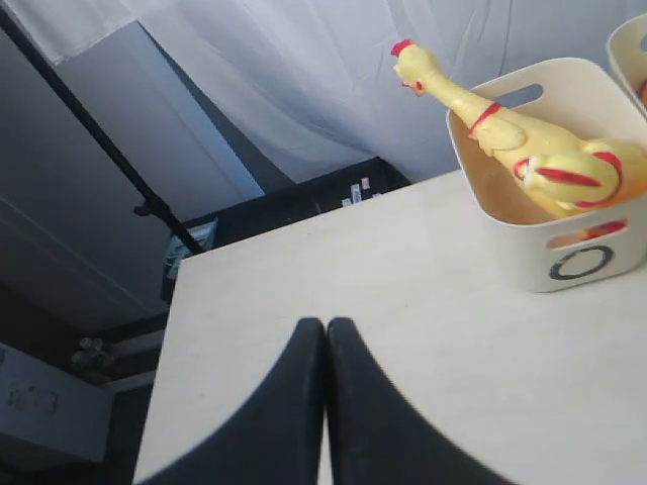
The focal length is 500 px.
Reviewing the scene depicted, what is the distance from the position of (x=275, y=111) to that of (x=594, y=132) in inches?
22.12

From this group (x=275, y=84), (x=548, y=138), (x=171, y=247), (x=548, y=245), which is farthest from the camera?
(x=171, y=247)

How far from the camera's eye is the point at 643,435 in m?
0.462

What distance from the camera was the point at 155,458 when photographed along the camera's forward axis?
0.647 m

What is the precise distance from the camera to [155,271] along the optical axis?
5.063ft

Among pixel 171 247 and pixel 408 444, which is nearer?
pixel 408 444

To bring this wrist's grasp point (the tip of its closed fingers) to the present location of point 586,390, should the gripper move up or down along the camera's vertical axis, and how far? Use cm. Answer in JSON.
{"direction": "down", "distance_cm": 13.9}

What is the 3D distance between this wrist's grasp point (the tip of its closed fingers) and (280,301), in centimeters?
62.5

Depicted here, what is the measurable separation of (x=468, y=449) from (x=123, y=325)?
1545 mm

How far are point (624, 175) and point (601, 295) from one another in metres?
0.177

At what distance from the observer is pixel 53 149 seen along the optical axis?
1158 mm

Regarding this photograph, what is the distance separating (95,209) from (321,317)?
0.890 meters

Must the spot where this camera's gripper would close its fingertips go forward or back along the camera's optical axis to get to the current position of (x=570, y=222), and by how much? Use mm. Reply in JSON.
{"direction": "forward", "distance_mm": 352}

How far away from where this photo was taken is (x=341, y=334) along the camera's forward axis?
0.105 metres

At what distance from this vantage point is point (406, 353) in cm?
60.6

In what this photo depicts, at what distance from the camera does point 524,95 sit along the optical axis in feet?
2.485

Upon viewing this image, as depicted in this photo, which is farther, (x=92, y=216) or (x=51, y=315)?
(x=51, y=315)

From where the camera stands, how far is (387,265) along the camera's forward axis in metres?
0.701

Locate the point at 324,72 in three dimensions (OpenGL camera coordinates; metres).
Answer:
(0.003, 0.243, -0.820)

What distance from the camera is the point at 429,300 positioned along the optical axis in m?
0.639

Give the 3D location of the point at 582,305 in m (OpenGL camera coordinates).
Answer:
(0.291, -0.096, -0.562)

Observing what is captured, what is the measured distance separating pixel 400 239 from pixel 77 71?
74.4 centimetres

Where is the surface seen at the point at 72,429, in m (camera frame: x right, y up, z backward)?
(-0.708, -0.595, -1.425)

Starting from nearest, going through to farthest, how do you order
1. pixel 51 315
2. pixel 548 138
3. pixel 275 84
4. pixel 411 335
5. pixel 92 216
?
pixel 548 138 → pixel 411 335 → pixel 275 84 → pixel 92 216 → pixel 51 315

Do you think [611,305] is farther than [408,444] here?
Yes

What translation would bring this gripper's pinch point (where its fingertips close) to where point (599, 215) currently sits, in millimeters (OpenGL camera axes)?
(255, 36, -346)

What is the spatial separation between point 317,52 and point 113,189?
73.4 centimetres
